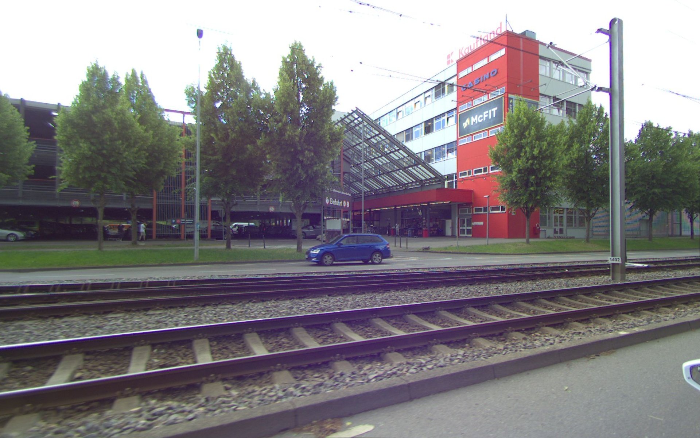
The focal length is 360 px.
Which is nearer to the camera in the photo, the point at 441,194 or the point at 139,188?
the point at 139,188

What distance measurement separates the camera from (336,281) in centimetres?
890

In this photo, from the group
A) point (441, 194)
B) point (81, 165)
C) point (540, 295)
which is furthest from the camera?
point (441, 194)

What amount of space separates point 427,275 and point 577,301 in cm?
356

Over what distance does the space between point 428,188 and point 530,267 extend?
30.5m

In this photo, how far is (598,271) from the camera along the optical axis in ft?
38.4

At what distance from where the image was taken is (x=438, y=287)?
836cm

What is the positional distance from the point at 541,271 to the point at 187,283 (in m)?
10.0

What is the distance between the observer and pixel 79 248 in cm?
2008

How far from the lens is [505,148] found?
105 ft

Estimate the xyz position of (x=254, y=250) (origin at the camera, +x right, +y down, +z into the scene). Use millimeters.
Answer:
(-5844, 1684, 21419)

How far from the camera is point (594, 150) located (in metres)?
33.4

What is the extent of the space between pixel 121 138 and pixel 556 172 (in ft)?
101

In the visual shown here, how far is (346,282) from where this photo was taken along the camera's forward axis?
8828 millimetres

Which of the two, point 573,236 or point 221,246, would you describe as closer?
point 221,246

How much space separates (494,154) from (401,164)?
13.3m

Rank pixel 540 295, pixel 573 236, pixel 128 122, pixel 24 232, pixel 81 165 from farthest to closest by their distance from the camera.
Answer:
pixel 573 236 > pixel 24 232 > pixel 128 122 > pixel 81 165 > pixel 540 295

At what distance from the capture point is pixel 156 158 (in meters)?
25.2

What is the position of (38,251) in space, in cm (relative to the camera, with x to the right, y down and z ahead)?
(-1590, 146, 1814)

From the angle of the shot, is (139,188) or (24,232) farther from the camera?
(24,232)

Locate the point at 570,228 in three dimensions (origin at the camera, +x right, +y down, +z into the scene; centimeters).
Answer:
(2713, 84, 4476)

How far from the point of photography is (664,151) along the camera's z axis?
123 feet

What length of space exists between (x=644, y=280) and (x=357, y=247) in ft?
35.1
